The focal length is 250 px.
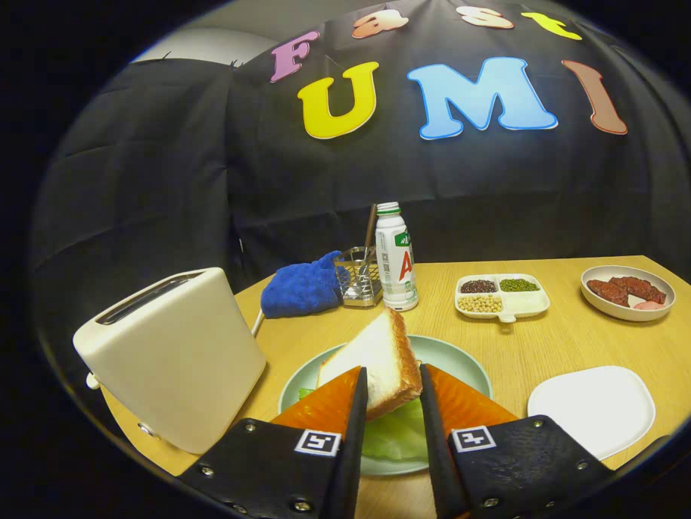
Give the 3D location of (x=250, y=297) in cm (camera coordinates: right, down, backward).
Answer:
(-26.5, 11.4, -64.4)

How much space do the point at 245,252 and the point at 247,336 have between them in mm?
842

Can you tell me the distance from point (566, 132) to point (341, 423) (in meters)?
0.714

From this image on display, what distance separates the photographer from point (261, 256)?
1.011 metres

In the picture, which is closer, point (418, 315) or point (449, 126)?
point (418, 315)

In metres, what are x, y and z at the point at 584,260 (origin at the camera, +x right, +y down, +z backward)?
(0.595, -0.008, -0.408)

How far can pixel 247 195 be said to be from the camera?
36.69 inches

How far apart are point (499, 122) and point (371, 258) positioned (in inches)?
19.15

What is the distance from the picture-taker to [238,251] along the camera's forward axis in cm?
106.9

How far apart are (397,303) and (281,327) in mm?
231

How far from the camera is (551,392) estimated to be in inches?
5.59

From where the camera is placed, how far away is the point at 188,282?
219 millimetres

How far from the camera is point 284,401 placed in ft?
0.694

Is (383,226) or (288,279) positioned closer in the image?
(383,226)

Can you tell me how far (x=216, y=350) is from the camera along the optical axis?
228 mm

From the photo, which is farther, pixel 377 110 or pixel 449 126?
pixel 377 110

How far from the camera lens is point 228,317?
26.3cm

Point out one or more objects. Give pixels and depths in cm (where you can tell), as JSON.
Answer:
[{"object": "bottle", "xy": [397, 257], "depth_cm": 40.6}, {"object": "leafy greens", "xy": [393, 436]}, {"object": "white tray", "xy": [594, 405]}, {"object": "blue cloth", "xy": [302, 289], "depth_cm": 50.1}, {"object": "toaster", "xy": [169, 357]}, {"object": "green plate", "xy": [458, 361], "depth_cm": 23.6}]
